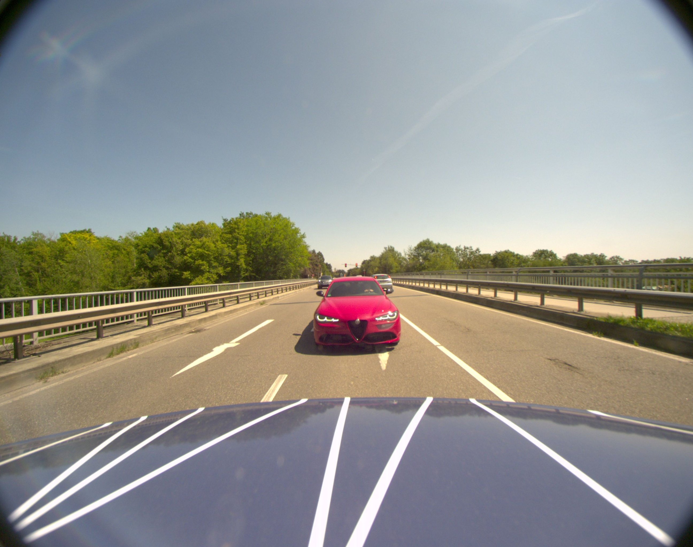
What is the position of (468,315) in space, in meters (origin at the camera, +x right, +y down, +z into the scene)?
(4.34, 1.41, 8.77)

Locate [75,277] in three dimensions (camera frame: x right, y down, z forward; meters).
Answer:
(-36.90, 0.12, 32.96)

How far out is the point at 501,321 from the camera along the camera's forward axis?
766 cm

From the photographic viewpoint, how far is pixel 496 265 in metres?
62.1

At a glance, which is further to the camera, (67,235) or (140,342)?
(67,235)

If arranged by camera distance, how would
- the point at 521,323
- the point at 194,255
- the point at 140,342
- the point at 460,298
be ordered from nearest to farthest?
the point at 140,342, the point at 521,323, the point at 460,298, the point at 194,255

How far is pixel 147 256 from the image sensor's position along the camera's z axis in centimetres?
3663

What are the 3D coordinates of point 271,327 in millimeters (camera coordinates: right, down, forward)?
(-2539, 1694, 8110)

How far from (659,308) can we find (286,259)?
4931cm

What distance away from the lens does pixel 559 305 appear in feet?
29.2

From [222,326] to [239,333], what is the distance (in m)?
1.70

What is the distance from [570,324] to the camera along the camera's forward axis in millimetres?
6233

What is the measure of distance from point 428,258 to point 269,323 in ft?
159

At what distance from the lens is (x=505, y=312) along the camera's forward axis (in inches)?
346

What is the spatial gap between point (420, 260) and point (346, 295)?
50.6m

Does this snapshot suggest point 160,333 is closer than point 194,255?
Yes

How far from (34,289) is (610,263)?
440 ft

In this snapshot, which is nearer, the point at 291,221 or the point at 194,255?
the point at 194,255

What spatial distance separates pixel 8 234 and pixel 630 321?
82.7 metres

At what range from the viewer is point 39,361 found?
450cm

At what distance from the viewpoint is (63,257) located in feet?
142

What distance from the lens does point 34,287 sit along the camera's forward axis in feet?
124

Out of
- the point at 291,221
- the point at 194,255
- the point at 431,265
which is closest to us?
the point at 194,255
